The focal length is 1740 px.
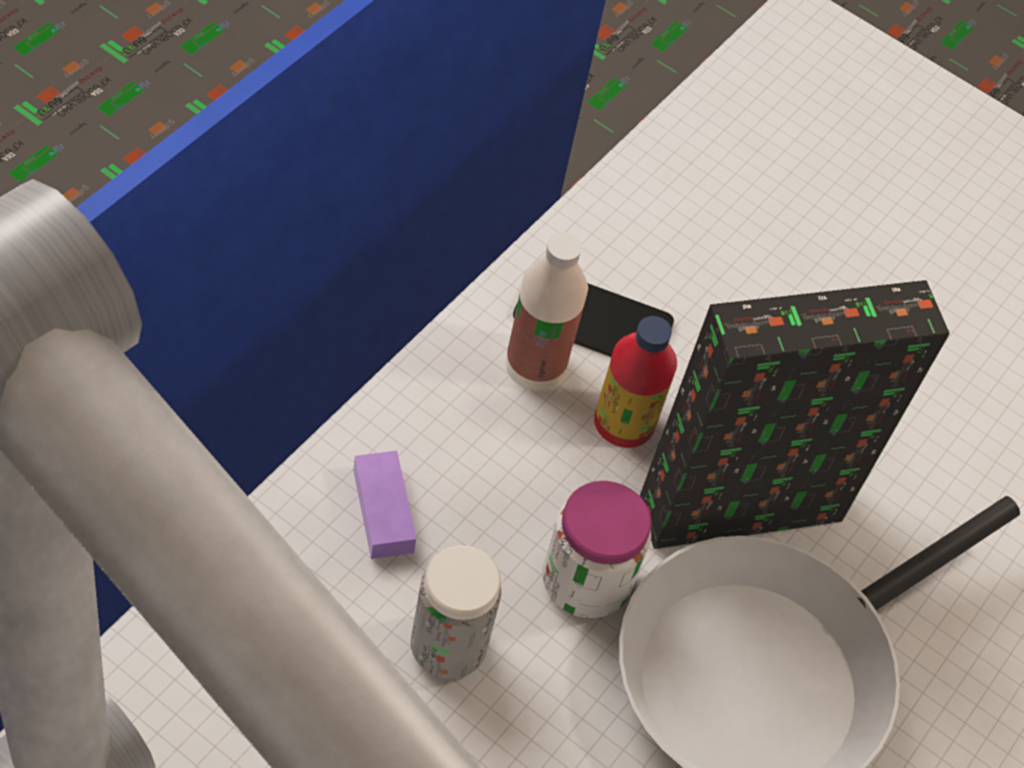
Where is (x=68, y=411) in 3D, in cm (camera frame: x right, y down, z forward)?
(-18.4, 1.1, 71.9)

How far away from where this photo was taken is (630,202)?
70.12 inches

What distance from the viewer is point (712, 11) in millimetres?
3271

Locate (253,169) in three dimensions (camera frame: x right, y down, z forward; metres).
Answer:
(-0.254, -0.211, 1.705)

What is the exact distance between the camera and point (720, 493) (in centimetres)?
149.2

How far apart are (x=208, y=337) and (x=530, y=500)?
1.524ft

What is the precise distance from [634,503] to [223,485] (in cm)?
75.2

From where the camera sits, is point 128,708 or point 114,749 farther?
point 128,708

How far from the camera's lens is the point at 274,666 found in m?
0.71

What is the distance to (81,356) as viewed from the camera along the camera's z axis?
28.67 inches

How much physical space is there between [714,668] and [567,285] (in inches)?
13.97

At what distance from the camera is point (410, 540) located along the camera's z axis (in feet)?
4.93

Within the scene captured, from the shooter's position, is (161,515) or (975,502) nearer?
(161,515)

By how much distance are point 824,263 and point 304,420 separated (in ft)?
2.50

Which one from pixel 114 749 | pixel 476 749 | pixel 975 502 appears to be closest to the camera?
pixel 114 749

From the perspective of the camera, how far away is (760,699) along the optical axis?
1.48 m

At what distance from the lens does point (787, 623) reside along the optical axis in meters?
1.53

